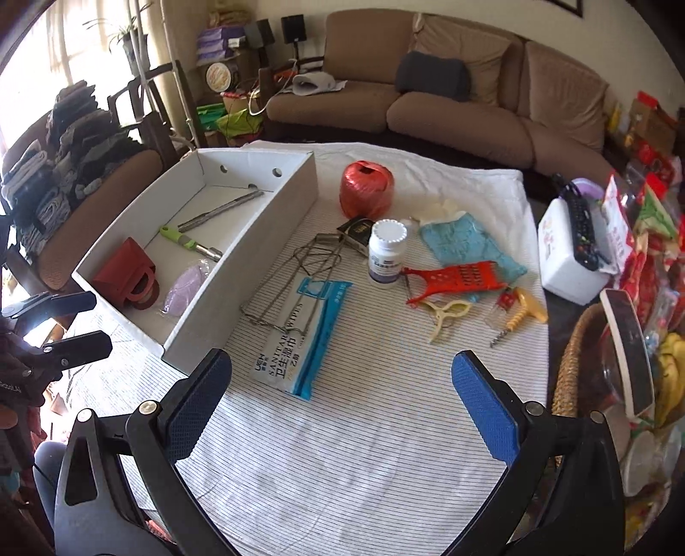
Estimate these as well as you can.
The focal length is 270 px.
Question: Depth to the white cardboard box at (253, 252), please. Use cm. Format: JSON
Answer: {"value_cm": 34.6}

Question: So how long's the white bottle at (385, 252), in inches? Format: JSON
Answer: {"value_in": 3.5}

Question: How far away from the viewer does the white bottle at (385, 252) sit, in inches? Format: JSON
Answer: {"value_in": 12.7}

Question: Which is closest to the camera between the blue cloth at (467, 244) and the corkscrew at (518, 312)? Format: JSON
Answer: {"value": "corkscrew"}

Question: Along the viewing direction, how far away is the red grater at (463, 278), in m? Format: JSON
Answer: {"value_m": 0.349}

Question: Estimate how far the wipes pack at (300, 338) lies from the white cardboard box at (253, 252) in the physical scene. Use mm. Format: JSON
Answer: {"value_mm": 133}

